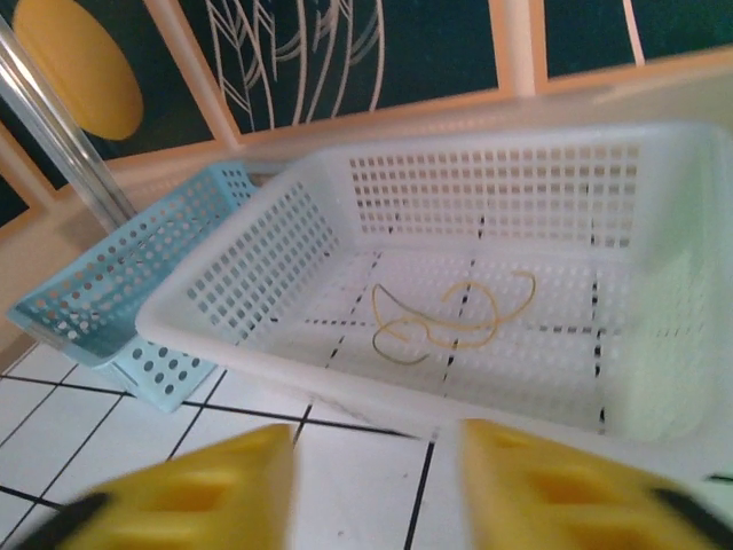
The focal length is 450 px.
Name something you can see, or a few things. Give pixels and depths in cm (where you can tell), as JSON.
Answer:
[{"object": "light blue basket", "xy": [115, 298], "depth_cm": 51.4}, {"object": "yellowish cable", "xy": [465, 330]}]

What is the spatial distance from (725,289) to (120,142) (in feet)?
2.259

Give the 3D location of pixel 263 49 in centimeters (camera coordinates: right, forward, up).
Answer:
(-10.7, 47.2, 24.1)

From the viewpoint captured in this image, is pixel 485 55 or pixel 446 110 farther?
pixel 446 110

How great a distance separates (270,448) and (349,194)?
40.3cm

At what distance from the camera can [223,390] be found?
1.268 ft

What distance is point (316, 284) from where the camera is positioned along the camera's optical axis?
44.4 cm

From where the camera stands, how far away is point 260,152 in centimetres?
56.0

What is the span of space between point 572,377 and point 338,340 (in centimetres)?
18.3

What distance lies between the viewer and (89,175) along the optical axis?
0.658 m

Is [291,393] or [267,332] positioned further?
[267,332]

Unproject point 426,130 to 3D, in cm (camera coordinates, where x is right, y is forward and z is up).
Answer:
(6.3, 46.9, 15.6)

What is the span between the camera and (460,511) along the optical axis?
0.256m

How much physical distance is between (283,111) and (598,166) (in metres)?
0.338

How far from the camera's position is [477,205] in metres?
0.404

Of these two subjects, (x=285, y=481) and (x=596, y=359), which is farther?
(x=596, y=359)

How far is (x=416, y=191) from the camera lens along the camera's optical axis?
0.429 meters

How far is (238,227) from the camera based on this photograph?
38.6 centimetres
